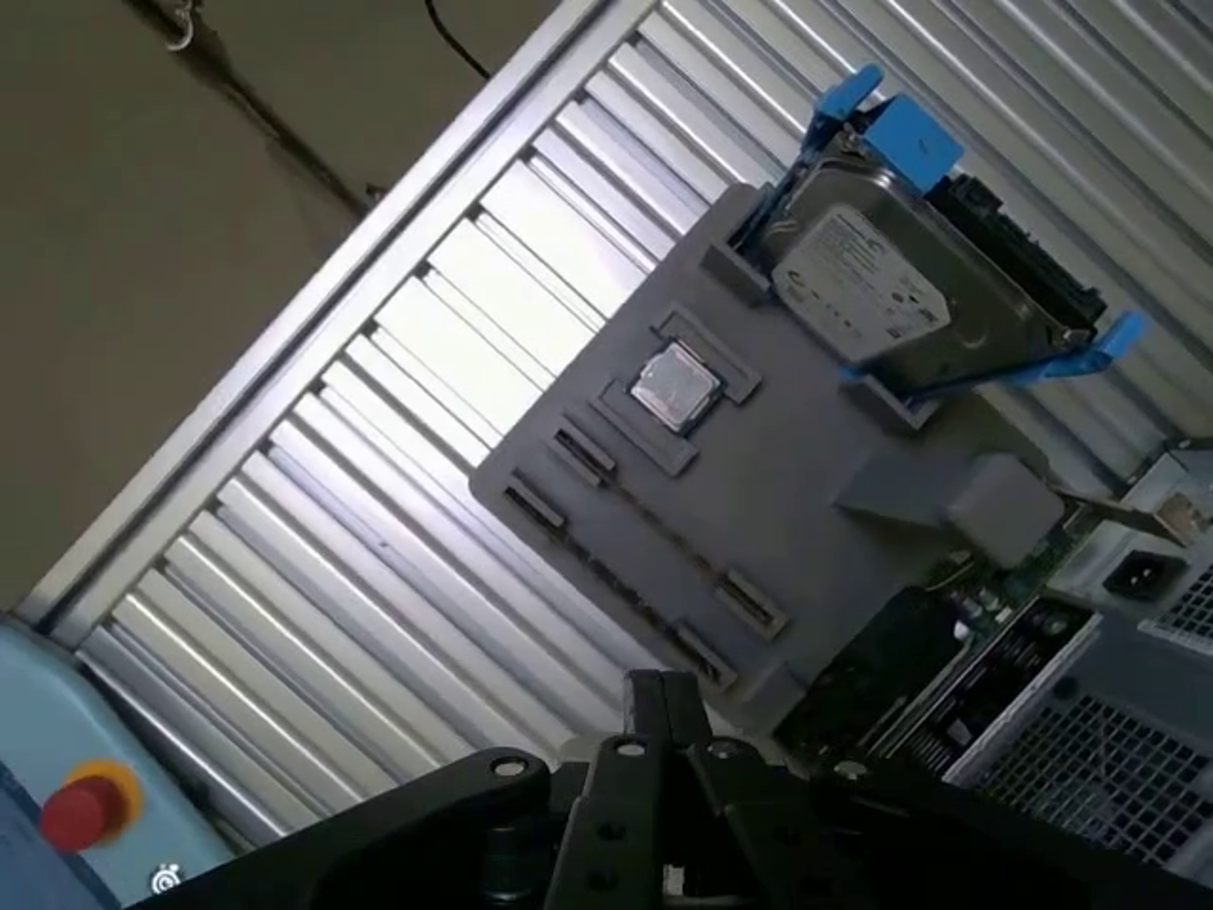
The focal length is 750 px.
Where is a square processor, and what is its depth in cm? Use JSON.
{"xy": [675, 387], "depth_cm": 35.7}
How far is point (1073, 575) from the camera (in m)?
0.370
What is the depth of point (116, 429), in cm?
108.8
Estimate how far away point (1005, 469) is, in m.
0.237
